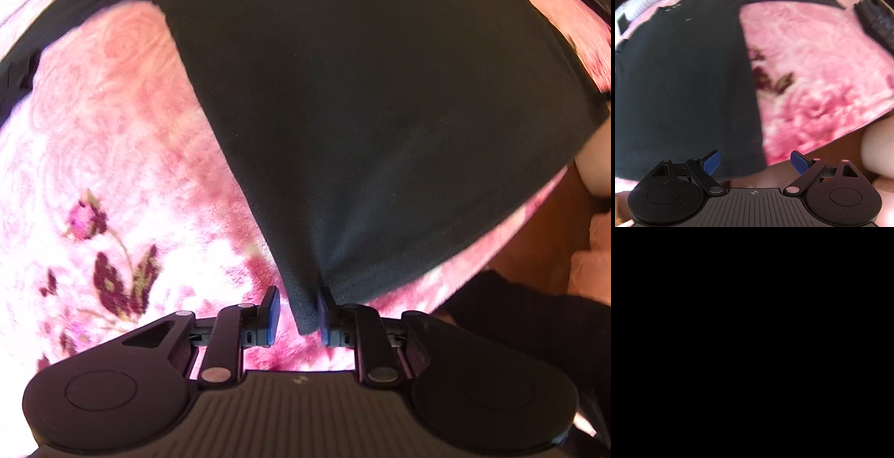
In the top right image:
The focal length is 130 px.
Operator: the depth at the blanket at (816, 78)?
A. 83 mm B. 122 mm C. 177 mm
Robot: C.
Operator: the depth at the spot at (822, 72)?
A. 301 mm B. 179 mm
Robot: B.
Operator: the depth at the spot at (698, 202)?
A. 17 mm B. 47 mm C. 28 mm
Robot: B.
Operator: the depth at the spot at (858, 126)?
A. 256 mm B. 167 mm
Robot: B.
